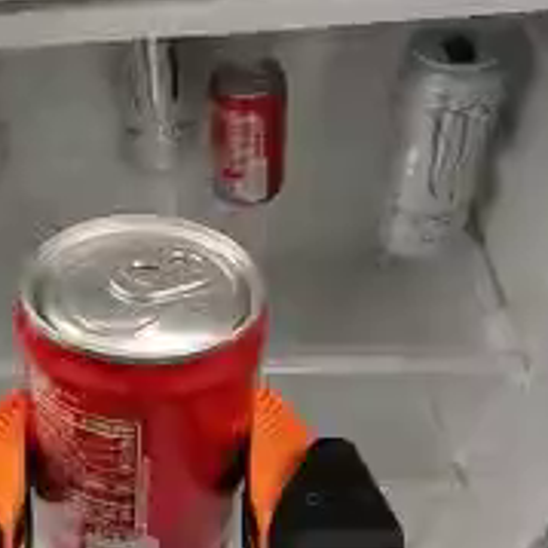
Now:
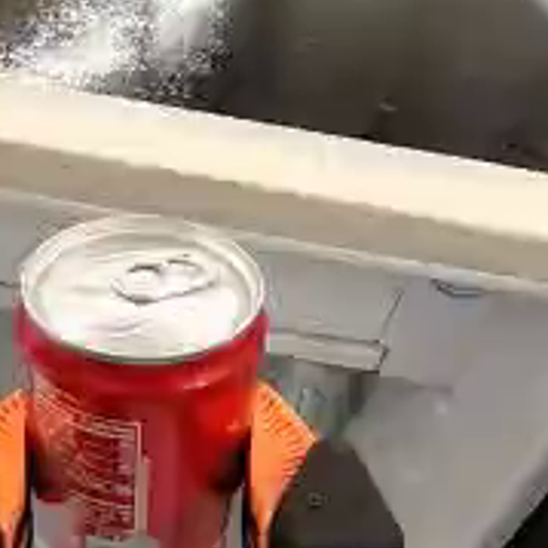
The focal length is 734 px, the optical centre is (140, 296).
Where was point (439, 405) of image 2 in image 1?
out of view
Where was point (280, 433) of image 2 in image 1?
moved
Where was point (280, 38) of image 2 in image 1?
out of view
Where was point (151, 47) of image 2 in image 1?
out of view
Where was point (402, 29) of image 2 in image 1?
out of view
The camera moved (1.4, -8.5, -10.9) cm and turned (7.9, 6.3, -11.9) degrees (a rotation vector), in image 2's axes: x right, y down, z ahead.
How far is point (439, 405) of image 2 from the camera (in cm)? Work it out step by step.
Match in image 1: out of view, so can't triangulate
Estimated depth ~ 45.6 cm
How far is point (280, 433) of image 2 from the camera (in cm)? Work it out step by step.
Match in image 1: it moved, so can't triangulate
Estimated depth ~ 16.0 cm
